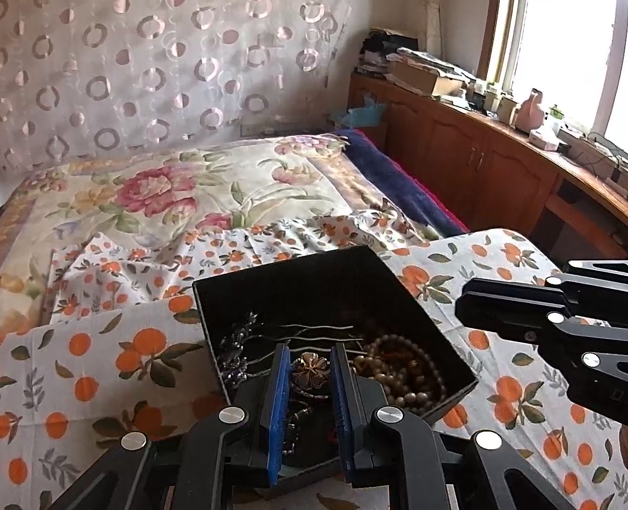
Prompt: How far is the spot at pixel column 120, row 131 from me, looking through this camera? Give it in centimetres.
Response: about 155.0 cm

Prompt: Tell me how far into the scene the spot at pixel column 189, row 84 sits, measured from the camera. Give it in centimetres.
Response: about 159.1 cm

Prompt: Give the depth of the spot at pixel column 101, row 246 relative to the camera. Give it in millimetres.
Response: about 653 mm

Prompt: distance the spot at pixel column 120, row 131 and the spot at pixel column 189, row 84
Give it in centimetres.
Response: about 48.9 cm

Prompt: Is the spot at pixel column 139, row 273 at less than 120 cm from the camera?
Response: yes

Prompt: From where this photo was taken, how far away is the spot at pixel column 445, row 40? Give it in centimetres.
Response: about 162.8 cm

